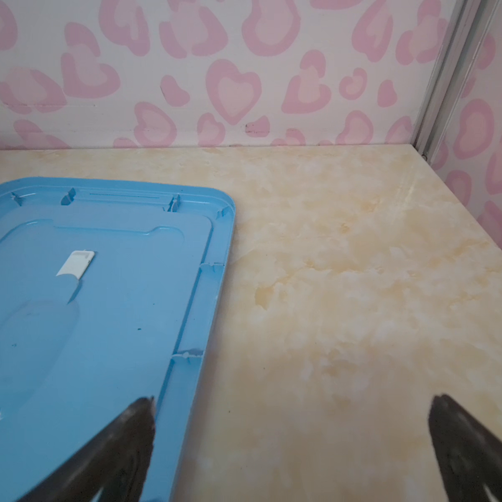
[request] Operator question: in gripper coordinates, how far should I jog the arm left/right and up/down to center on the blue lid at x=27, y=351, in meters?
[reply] Left by 0.169 m, then down by 0.048 m
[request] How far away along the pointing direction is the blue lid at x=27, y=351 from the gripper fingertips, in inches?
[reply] Approximately 3.0 in
